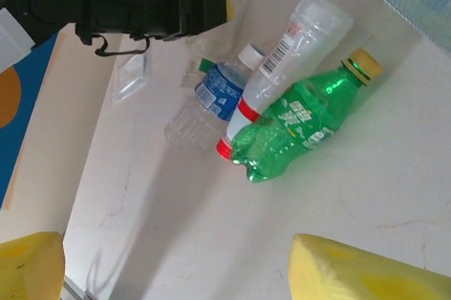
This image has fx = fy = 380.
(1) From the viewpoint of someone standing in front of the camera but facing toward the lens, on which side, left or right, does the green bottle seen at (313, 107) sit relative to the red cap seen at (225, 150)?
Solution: left
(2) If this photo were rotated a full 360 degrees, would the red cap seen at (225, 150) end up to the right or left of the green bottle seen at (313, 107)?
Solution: left
